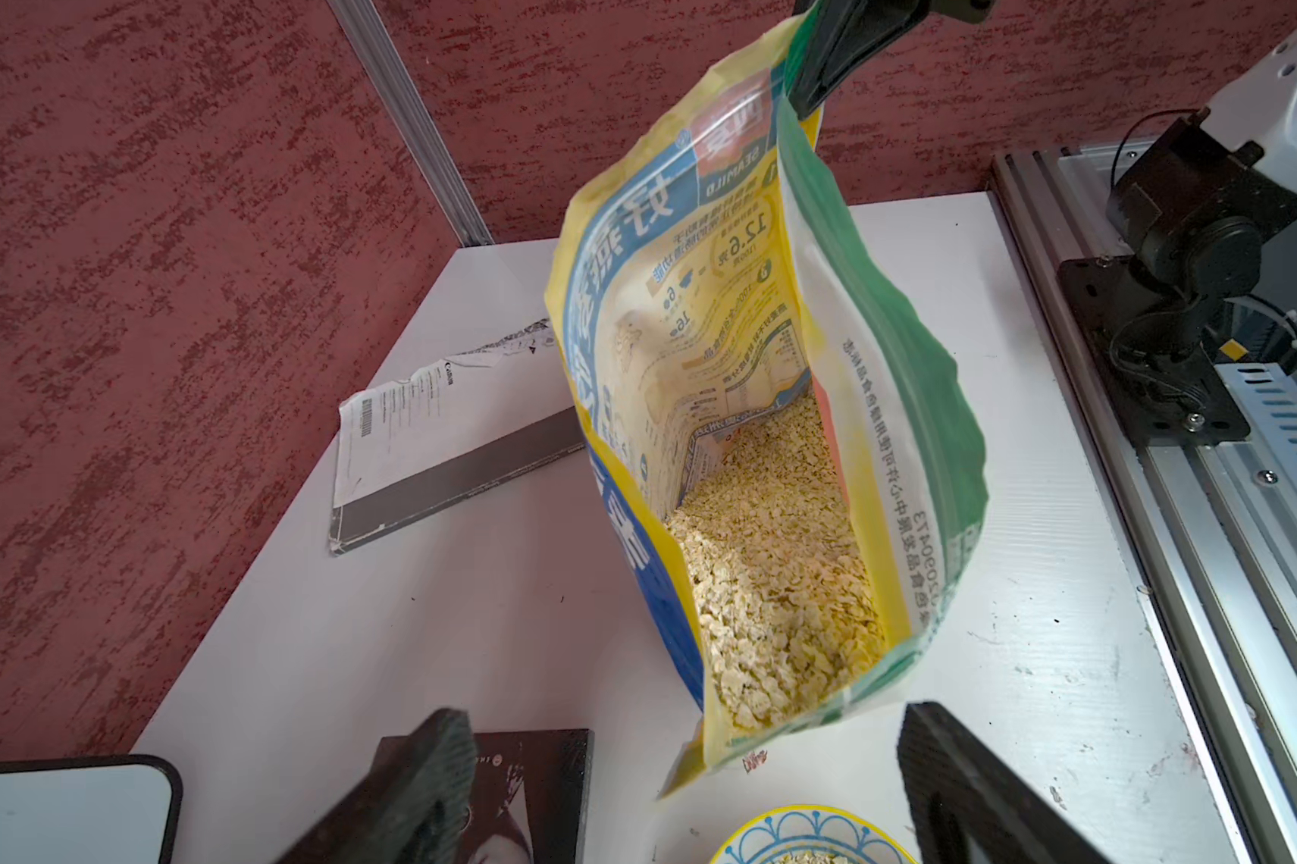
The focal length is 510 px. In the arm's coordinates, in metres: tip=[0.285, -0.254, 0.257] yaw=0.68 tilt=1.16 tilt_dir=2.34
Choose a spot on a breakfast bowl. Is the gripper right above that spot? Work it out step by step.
Breakfast bowl: pixel (791, 830)
Going straight down, the gripper lands at: (770, 824)
Error right in the picture ~ 0.010 m
Error up in the picture ~ -0.003 m
Picture right, in the arm's axes = (cos(yaw), sin(yaw)) = (cos(0.68), sin(0.68)) = (0.778, 0.629)
Picture up, in the arm's axes = (-sin(yaw), cos(yaw)) = (-0.629, 0.778)
Move = error right * picture right + error up * picture up = 0.010 * (0.778, 0.629) + (-0.003) * (-0.629, 0.778) = (0.010, 0.004) m
New position = tip + move = (0.285, -0.254) + (0.010, 0.004) = (0.295, -0.250) m
Length of the move = sqrt(0.010**2 + 0.004**2) = 0.011 m
Lined up (within 0.02 m)? 0.011 < 0.02, so yes
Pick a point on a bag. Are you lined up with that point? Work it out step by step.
Bag: pixel (719, 296)
Going straight down, the gripper lands at: (770, 824)
Error right in the picture ~ 0.007 m (measured in the arm's xy plane; from this camera angle, the point appears left of the landing spot)
Error up in the picture ~ 0.173 m
Picture right, in the arm's axes = (cos(yaw), sin(yaw)) = (cos(0.68), sin(0.68)) = (0.778, 0.629)
Picture up, in the arm's axes = (-sin(yaw), cos(yaw)) = (-0.629, 0.778)
Move = error right * picture right + error up * picture up = 0.007 * (0.778, 0.629) + 0.173 * (-0.629, 0.778) = (-0.103, 0.139) m
New position = tip + move = (0.285, -0.254) + (-0.103, 0.139) = (0.182, -0.115) m
Length of the move = sqrt((-0.103)**2 + 0.139**2) = 0.173 m
Lined up (within 0.02 m)? 0.173 >= 0.02, so no
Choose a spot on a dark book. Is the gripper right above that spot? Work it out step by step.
Dark book: pixel (522, 836)
Going straight down, the gripper lands at: (770, 824)
Error right in the picture ~ -0.145 m
Error up in the picture ~ -0.001 m
Picture right, in the arm's axes = (cos(yaw), sin(yaw)) = (cos(0.68), sin(0.68)) = (0.778, 0.629)
Picture up, in the arm's axes = (-sin(yaw), cos(yaw)) = (-0.629, 0.778)
Move = error right * picture right + error up * picture up = -0.145 * (0.778, 0.629) + (-0.001) * (-0.629, 0.778) = (-0.112, -0.092) m
New position = tip + move = (0.285, -0.254) + (-0.112, -0.092) = (0.173, -0.346) m
Length of the move = sqrt((-0.112)**2 + (-0.092)**2) = 0.145 m
Lined up (within 0.02 m)? 0.145 >= 0.02, so no
